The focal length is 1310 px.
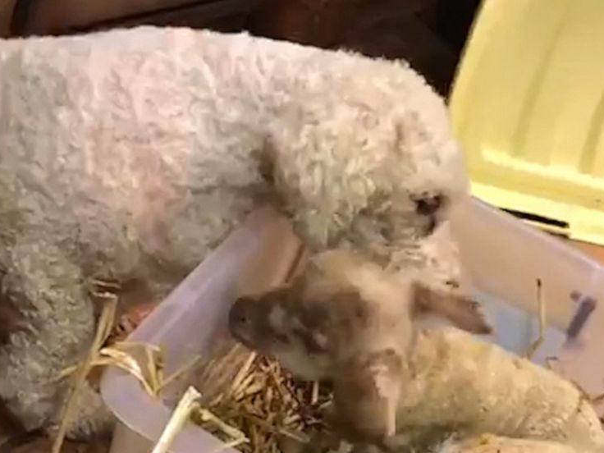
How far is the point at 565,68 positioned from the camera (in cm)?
73

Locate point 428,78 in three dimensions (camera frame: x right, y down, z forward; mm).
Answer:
(72, -84, 742)

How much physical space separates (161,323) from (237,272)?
0.05m

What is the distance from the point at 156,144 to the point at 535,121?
22 centimetres

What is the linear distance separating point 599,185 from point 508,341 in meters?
0.13

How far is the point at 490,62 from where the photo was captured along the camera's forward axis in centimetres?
74

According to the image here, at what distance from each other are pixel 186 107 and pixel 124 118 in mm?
37

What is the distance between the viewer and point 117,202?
2.54ft

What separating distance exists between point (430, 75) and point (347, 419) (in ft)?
0.66

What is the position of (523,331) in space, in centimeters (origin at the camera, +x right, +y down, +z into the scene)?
(14, 7, 82)

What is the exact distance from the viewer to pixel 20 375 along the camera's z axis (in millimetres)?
747

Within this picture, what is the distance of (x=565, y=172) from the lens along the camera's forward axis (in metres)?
0.74

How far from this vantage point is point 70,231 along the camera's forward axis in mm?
786

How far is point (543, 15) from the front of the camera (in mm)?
729

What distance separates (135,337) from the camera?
0.77 m

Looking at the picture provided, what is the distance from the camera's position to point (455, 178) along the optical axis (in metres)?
0.74

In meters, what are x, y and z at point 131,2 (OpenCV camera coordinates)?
(-0.10, -0.13, 0.74)

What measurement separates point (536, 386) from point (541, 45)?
0.67 feet
